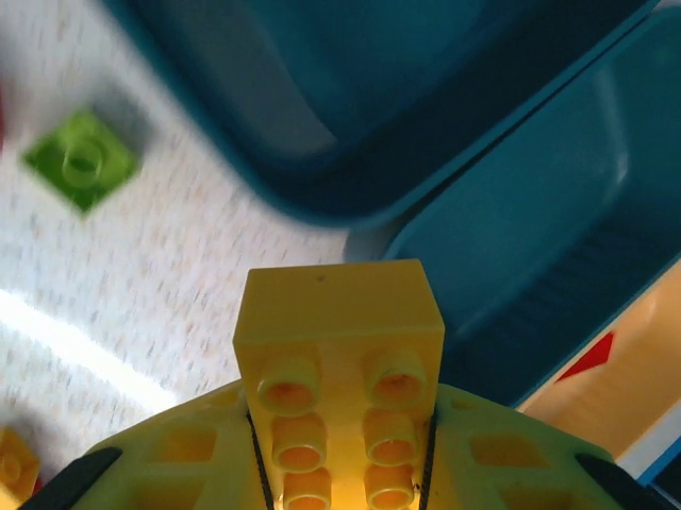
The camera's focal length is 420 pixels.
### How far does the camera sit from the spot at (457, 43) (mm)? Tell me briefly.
It's about 227 mm away.

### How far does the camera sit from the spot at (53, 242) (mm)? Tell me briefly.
It's about 189 mm away.

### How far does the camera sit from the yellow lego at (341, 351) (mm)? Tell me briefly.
It's about 66 mm away.

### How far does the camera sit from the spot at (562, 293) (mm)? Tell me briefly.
It's about 298 mm away.

